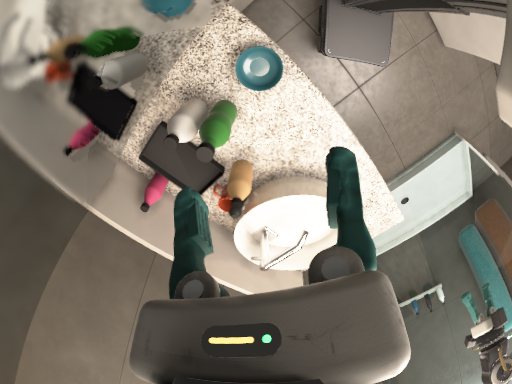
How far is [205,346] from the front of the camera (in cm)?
4.0

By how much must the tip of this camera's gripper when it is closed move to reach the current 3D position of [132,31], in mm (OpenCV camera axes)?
(-144, -176, 45)

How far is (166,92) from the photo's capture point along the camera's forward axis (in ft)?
1.889

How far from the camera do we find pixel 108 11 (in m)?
0.104

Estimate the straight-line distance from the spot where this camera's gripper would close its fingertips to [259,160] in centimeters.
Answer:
61.9

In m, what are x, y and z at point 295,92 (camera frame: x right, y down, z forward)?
(0.114, -0.288, 0.571)

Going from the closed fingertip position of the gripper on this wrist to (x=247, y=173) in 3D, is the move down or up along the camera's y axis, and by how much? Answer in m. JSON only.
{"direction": "up", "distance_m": 0.053}

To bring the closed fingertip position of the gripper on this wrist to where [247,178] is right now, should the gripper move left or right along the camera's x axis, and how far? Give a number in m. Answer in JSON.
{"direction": "left", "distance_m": 0.030}

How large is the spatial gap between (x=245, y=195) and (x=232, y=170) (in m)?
0.105

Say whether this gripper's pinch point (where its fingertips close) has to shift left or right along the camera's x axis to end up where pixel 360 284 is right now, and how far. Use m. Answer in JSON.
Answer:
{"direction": "right", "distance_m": 0.020}

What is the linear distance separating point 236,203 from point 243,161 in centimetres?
17.6

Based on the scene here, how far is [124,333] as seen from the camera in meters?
0.730

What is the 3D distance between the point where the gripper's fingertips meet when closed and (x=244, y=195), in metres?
0.519

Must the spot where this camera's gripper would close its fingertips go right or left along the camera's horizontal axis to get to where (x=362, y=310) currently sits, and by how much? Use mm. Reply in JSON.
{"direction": "right", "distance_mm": 19}

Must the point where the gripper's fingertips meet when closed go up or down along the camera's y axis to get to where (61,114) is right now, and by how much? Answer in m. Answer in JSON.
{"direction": "up", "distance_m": 0.076}

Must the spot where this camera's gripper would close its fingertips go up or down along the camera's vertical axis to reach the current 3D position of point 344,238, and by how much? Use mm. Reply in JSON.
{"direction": "down", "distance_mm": 22}

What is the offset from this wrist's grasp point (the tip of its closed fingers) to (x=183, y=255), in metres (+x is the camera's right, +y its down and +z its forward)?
(-0.035, 0.034, -0.035)

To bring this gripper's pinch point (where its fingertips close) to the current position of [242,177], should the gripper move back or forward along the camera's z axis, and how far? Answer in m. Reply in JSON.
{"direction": "forward", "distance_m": 0.531}

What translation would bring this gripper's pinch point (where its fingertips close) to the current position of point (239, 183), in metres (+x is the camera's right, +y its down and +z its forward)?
(-0.053, -0.019, 0.516)

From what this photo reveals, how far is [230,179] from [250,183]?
63 mm
